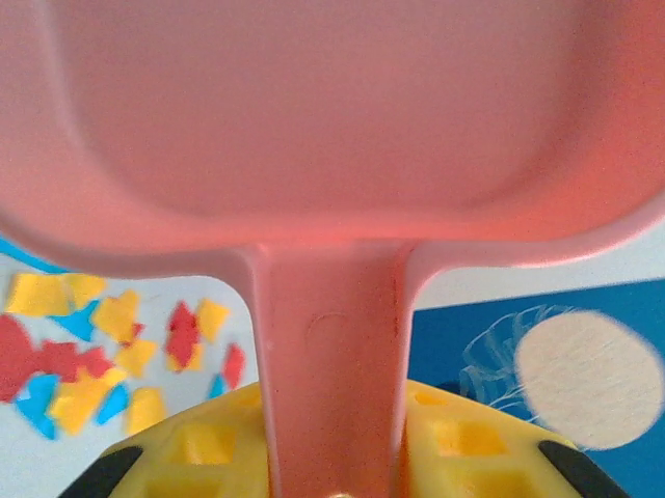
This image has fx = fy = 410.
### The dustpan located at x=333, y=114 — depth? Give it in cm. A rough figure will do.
roughly 9 cm

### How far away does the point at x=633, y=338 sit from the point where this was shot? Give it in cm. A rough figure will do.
roughly 73 cm

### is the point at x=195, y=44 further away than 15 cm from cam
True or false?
false

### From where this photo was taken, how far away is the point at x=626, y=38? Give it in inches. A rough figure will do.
roughly 3 in

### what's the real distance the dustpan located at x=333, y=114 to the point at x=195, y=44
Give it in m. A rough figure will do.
roughly 0.03 m

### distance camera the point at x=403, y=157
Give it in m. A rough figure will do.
roughly 0.10 m

